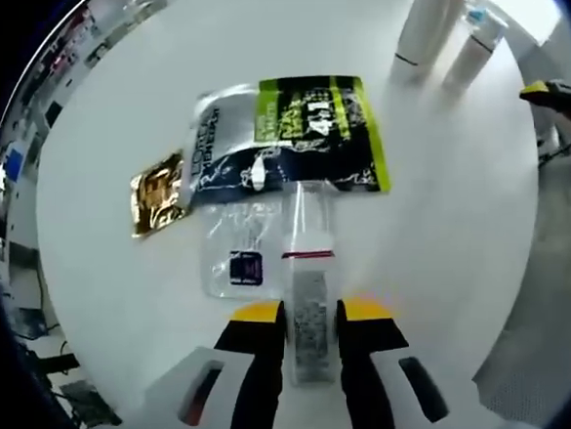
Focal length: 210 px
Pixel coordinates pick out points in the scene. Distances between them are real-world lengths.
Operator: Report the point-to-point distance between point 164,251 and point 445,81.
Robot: 34.8 centimetres
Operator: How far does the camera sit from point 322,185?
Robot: 13.7 centimetres
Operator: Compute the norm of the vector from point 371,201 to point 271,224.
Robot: 7.0 centimetres
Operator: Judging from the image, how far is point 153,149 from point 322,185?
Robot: 16.6 centimetres
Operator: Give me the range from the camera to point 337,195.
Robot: 13.7 centimetres
